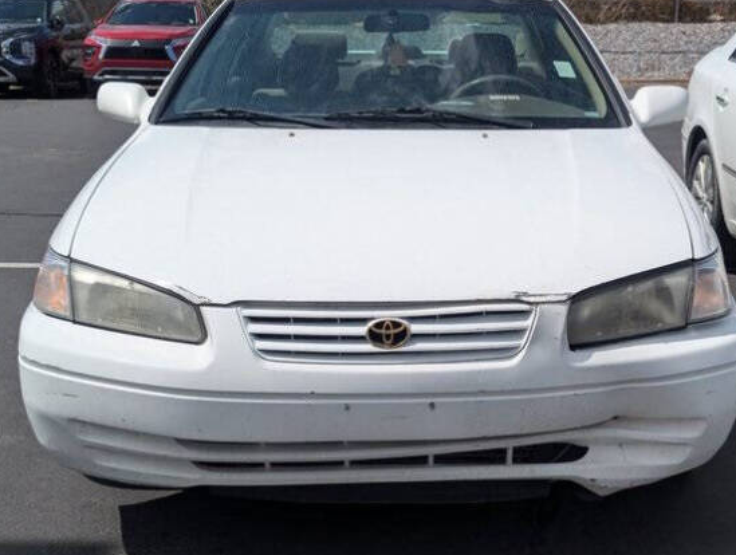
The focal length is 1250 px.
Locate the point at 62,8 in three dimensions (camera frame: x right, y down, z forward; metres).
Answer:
(-4.55, -4.00, 18.58)

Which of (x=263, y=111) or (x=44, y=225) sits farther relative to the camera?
(x=44, y=225)

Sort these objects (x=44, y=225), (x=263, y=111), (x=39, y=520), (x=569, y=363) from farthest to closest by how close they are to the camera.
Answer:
(x=44, y=225)
(x=263, y=111)
(x=39, y=520)
(x=569, y=363)

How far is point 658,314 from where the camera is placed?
10.4 feet

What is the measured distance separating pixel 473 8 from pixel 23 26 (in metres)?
13.7

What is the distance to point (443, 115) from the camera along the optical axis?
14.3 feet

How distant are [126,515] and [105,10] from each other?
24629mm

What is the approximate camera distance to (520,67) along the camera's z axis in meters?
4.69

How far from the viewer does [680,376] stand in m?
3.10

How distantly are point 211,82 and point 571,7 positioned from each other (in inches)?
777

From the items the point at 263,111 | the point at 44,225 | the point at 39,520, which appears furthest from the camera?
the point at 44,225

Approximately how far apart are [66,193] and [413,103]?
510cm

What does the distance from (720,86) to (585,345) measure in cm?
340

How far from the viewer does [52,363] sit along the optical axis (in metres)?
3.15

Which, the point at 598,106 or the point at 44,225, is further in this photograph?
the point at 44,225

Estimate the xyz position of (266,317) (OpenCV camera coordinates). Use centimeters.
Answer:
(-25, 10, 304)

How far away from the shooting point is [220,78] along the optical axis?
464 cm

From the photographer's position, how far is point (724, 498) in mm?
3759

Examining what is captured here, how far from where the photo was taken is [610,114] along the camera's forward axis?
4354 mm

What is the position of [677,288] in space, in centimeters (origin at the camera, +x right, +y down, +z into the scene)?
(79, 3, 321)

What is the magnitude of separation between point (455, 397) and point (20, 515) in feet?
4.84

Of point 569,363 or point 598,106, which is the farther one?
point 598,106

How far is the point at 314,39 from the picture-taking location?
4.76 metres
